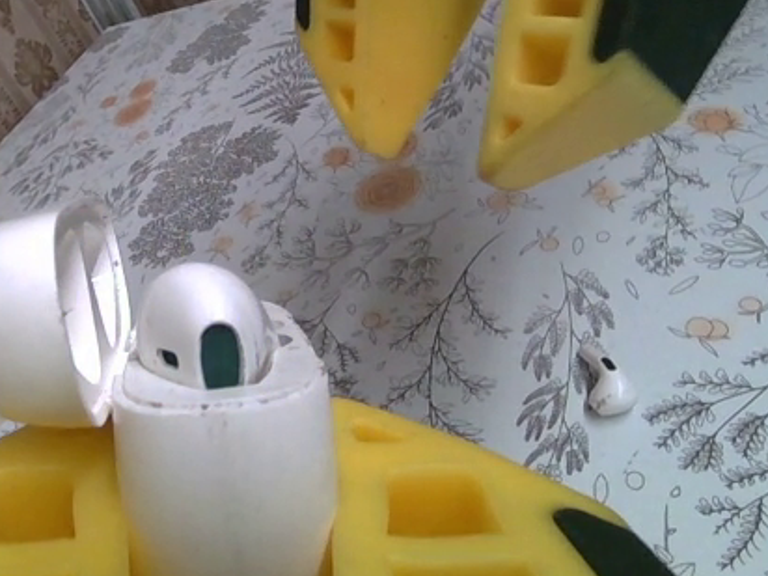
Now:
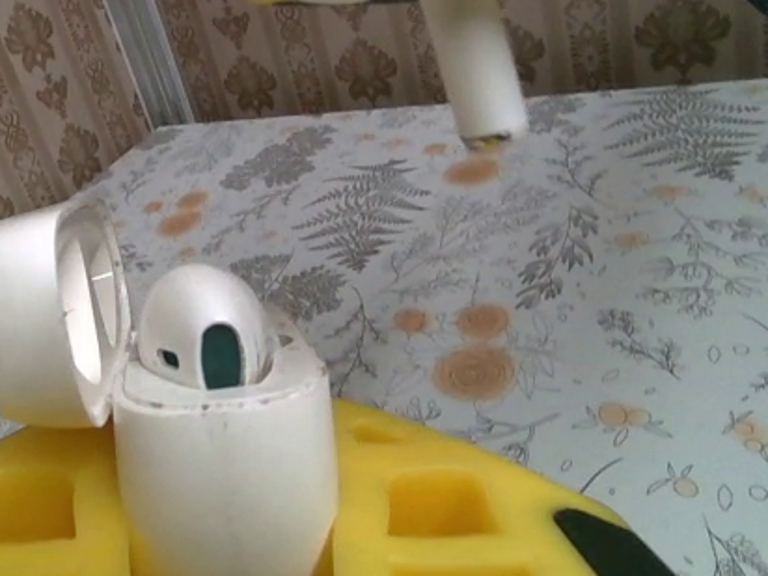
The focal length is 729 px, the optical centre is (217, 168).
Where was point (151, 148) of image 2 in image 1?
[102, 48]
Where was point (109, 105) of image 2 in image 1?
[54, 14]
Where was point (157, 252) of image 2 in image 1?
[116, 141]
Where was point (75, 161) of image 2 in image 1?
[32, 72]
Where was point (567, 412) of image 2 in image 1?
[462, 206]
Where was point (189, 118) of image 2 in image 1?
[134, 14]
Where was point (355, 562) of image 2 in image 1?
on the gripper
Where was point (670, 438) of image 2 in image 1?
[541, 210]
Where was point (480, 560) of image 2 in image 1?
on the gripper
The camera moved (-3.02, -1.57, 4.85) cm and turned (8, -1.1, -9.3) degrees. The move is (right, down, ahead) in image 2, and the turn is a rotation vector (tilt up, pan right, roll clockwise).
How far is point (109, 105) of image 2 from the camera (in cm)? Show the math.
In image 1: (54, 14)
Lens distortion: small
With the camera's turn undone = (54, 14) rotated by (-8, 1.1, 9.3) degrees = (90, 95)
Disparity in x = 90 - 109 = -19 px
Pixels from centre = 90 - 217 = -127 px
Depth = (focal length * move right - pixels from centre * move ahead) / disparity = (729 * (-3.02) - (-127) * 4.85) / (-19) = (-2201.58 - (-615.95)) / (-19) = -1585.63 / (-19) = 83.5 cm
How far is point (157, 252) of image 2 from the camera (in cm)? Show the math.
In image 1: (116, 141)
Lens distortion: small
With the camera's turn undone = (116, 141) rotated by (-8, 1.1, 9.3) degrees = (127, 228)
Disparity in x = 127 - 157 = -30 px
Pixels from centre = 127 - 217 = -90 px
Depth = (focal length * move right - pixels from centre * move ahead) / disparity = (729 * (-3.02) - (-90) * 4.85) / (-30) = (-2201.58 - (-436.5)) / (-30) = -1765.08 / (-30) = 58.8 cm
